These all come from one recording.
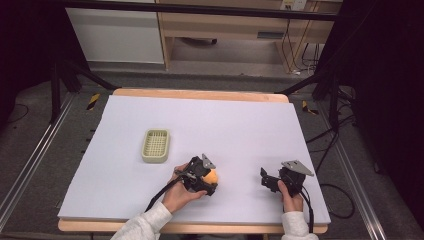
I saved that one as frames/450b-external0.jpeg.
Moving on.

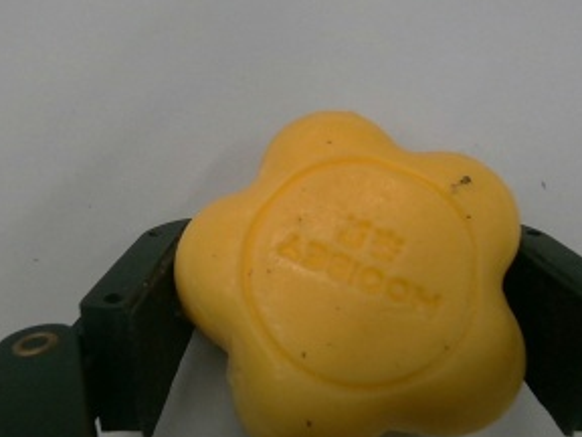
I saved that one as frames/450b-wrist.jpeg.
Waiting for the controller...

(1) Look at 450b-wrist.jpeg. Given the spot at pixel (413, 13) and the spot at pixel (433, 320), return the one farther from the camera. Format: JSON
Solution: {"value": "spot at pixel (413, 13)"}
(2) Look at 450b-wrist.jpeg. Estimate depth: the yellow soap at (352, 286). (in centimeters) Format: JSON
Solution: {"value_cm": 6.5}
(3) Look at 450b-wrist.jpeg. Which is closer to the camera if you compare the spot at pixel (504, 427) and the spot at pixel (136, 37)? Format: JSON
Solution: {"value": "spot at pixel (504, 427)"}
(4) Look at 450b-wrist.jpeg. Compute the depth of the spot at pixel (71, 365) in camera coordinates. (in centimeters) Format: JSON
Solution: {"value_cm": 6.1}
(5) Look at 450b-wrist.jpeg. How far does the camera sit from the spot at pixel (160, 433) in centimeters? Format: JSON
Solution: {"value_cm": 9.9}
